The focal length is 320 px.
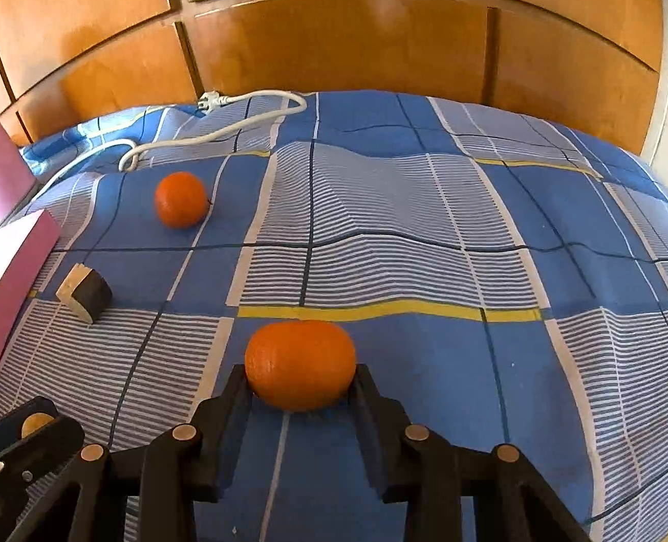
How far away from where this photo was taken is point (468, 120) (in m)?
0.296

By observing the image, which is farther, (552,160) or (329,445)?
(552,160)

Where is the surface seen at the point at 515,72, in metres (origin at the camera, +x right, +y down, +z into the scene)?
(0.254, -0.270, 0.312)

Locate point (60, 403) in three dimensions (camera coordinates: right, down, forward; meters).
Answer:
(-0.144, 0.069, 0.108)

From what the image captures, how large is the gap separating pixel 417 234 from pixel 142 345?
0.166 meters

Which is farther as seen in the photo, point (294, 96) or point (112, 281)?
point (294, 96)

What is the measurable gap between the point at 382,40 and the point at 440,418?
39.3 centimetres

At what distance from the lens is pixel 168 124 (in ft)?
1.046

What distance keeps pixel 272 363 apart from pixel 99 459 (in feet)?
0.206

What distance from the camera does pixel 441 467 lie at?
6.3cm

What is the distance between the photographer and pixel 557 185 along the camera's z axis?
0.218 m

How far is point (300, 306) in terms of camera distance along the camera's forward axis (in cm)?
15.2

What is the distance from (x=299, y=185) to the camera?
0.216 metres

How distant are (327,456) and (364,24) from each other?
0.414 meters

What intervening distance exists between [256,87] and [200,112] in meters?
0.082

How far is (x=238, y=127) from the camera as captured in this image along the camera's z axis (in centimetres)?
22.5

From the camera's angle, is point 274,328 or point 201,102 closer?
point 274,328

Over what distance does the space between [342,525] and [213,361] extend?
0.091 m

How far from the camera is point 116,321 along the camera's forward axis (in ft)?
0.485

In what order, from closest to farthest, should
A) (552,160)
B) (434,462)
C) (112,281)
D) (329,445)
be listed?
(434,462)
(329,445)
(112,281)
(552,160)

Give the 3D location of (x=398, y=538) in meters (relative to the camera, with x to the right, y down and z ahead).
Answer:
(0.026, 0.092, 0.079)

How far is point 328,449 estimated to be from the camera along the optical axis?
4.11 inches

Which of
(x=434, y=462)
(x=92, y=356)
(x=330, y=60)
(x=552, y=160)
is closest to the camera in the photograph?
(x=434, y=462)
